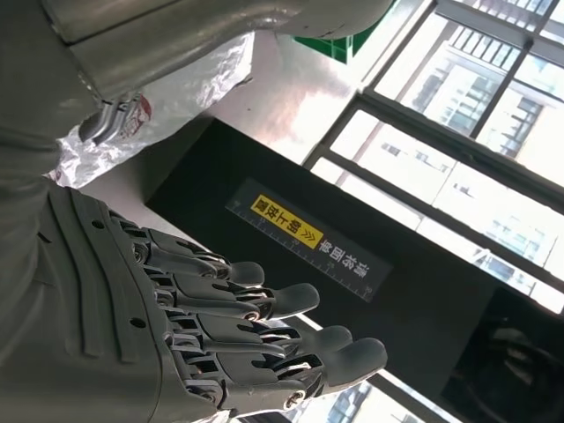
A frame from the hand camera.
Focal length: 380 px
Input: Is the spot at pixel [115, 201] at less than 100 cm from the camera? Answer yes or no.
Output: Yes
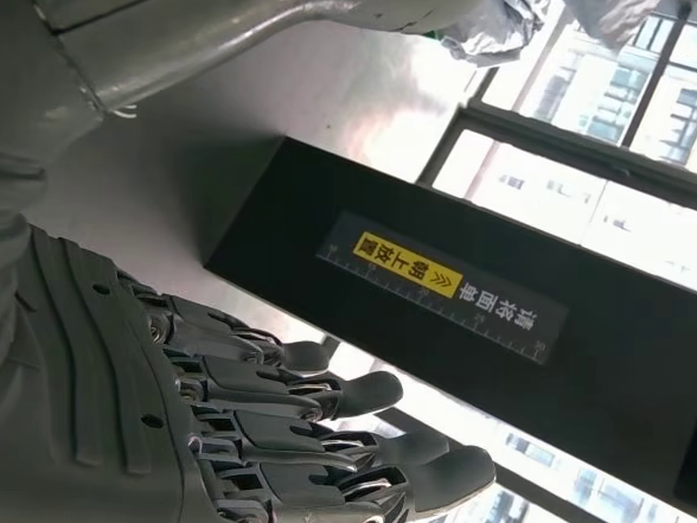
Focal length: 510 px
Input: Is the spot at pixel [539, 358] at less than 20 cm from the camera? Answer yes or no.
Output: No
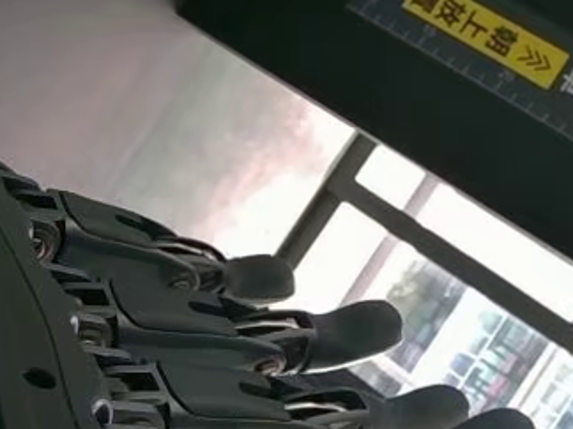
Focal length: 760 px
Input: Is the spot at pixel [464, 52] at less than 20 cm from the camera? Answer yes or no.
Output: No
